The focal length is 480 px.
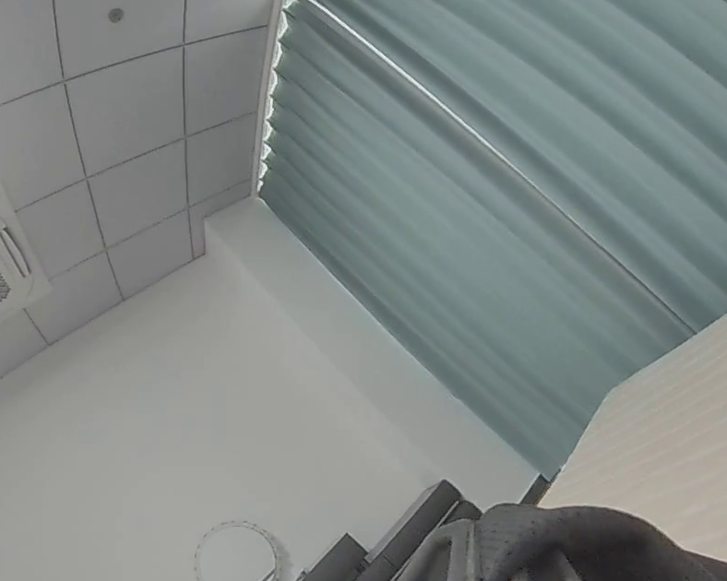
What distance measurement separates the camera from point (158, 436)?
2.963 metres

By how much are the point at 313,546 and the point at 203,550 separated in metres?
0.654

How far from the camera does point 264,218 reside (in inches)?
140.15

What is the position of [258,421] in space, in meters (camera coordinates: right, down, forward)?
(-0.696, 0.845, 3.103)

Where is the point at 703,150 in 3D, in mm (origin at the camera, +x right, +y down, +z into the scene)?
(1103, -472, 1278)

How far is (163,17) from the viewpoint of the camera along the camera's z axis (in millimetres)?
2027

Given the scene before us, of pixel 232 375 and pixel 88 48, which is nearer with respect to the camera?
pixel 88 48

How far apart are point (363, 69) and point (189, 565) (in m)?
2.888

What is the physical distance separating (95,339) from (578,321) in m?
3.089

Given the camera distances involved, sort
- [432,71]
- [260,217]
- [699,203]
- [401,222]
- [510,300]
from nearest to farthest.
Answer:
1. [699,203]
2. [432,71]
3. [510,300]
4. [401,222]
5. [260,217]

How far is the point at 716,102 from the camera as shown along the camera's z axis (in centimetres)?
117.3

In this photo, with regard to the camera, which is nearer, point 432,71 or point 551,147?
point 551,147

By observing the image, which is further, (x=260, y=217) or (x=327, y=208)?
(x=260, y=217)

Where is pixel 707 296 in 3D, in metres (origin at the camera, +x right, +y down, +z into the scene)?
(1.294, 0.028, 1.511)

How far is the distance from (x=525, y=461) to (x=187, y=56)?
3090 millimetres

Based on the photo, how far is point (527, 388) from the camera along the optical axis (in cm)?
257.1

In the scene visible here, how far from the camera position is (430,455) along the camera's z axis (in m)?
2.878

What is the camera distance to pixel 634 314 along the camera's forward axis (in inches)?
70.85

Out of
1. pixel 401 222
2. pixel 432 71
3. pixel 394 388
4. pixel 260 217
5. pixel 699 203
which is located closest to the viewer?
pixel 699 203

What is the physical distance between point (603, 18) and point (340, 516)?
2.940 m

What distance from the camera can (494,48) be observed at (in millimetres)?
1678

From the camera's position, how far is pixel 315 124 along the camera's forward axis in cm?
272.8

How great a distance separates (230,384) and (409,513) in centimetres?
142.6
